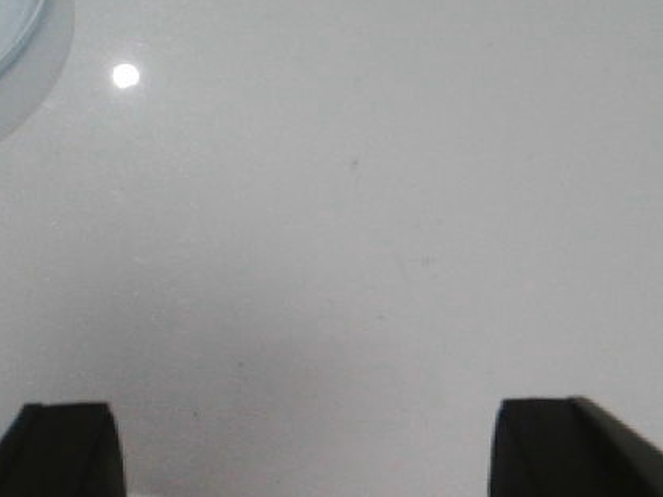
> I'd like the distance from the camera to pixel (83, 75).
Maybe 0.413 metres.
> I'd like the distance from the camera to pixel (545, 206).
Maybe 0.407 metres.
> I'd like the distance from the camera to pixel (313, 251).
Maybe 0.390 metres.
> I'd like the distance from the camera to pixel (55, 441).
Maybe 0.097 metres.
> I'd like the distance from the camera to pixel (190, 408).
Maybe 0.361 metres.
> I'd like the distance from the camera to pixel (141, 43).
Maybe 0.422 metres.
